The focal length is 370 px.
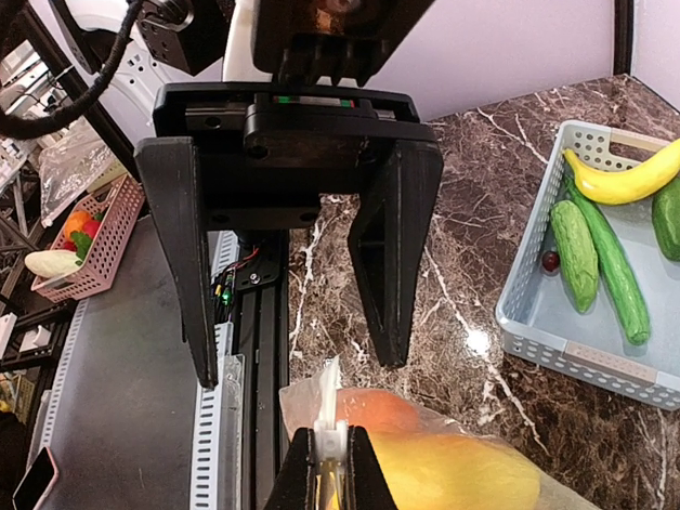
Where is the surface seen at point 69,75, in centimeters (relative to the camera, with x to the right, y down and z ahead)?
(-47.1, -31.6, 47.6)

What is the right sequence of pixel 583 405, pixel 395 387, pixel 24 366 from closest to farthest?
pixel 583 405, pixel 395 387, pixel 24 366

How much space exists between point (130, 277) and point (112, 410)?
26.5 centimetres

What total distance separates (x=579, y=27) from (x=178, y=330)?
86.5cm

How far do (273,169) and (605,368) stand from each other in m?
0.262

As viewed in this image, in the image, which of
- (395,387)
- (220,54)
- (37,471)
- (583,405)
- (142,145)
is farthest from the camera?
(37,471)

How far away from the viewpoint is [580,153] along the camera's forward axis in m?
0.389

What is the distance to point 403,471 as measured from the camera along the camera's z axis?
0.140 m

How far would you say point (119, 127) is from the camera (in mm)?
593

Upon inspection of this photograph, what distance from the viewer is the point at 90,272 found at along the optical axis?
573 mm

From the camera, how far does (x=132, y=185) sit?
2.406 ft

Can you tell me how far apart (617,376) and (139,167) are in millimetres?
316

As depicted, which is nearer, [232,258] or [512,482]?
[512,482]

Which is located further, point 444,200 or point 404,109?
point 444,200

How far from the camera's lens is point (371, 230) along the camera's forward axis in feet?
0.509

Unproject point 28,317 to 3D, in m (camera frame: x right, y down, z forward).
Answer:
(-0.729, 0.148, 0.648)

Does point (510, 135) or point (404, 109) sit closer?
point (404, 109)

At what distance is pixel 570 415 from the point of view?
10.61 inches

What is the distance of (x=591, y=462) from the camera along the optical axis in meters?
0.236

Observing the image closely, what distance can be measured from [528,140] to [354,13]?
0.521 metres

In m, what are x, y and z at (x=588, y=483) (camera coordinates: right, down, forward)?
(0.214, 0.194, 0.226)

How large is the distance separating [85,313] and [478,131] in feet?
2.591

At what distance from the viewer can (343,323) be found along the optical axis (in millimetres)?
415
